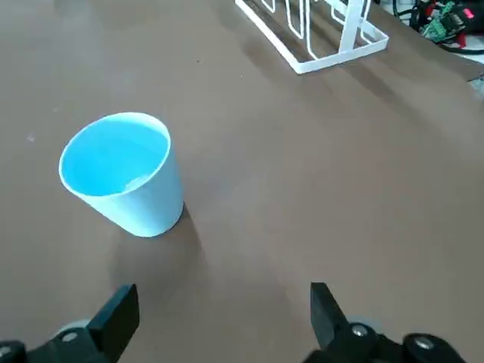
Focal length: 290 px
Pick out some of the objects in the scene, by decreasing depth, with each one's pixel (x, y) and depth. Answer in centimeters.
green circuit board: [434, 31], 39.5 cm
white metal rack: [353, 16], 32.8 cm
light blue cup: [124, 165], 25.1 cm

